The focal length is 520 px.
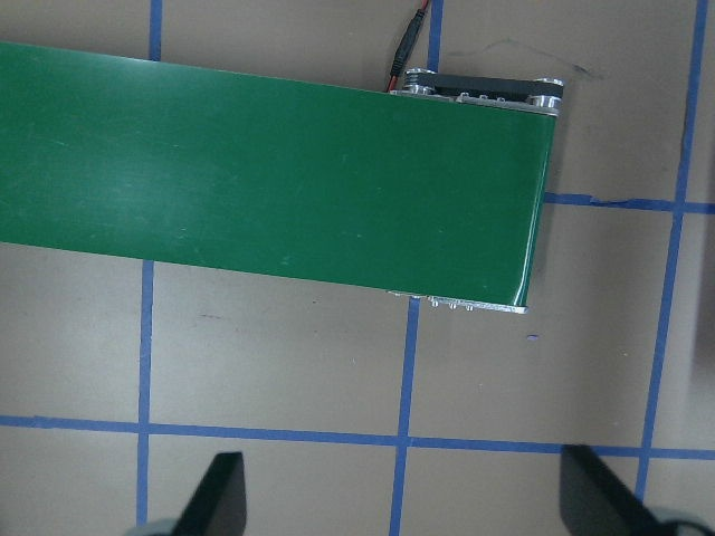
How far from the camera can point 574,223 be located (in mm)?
476

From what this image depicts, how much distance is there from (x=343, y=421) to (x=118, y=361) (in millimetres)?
216

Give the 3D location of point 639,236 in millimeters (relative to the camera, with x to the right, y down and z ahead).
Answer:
(256, -26, 480)

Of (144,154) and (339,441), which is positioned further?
(339,441)

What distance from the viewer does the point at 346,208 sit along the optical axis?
0.403m

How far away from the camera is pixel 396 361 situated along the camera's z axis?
485 mm

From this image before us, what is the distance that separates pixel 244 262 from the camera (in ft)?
1.328

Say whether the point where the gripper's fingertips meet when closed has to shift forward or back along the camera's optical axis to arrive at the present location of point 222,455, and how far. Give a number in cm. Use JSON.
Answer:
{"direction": "back", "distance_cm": 1.9}

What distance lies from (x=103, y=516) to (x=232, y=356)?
8.02 inches

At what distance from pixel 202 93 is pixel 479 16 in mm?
249

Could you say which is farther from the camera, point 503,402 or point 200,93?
point 503,402

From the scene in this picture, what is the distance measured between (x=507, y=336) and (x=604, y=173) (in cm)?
17.4

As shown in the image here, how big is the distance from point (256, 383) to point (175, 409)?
3.12 inches

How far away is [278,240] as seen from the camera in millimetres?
404

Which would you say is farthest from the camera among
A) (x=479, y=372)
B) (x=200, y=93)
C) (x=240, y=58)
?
(x=479, y=372)

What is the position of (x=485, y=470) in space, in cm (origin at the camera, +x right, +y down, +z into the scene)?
(11.8, 20.0, 50.1)

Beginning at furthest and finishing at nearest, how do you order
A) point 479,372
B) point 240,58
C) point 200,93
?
1. point 479,372
2. point 240,58
3. point 200,93

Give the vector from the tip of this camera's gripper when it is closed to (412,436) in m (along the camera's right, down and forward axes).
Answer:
(0.036, 0.104, 0.335)

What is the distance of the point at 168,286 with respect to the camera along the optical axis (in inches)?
18.52

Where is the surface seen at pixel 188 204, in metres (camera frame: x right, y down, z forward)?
(-0.136, -0.046, 0.400)

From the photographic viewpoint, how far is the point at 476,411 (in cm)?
49.3

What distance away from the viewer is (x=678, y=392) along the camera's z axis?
0.498m

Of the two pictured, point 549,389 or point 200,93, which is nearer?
point 200,93

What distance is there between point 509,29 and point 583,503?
1.402ft

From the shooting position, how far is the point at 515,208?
1.334ft

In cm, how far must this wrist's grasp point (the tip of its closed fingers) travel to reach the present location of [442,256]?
26.3

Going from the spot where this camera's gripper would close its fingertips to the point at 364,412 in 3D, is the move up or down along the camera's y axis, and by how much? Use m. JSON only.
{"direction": "down", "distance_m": 0.081}
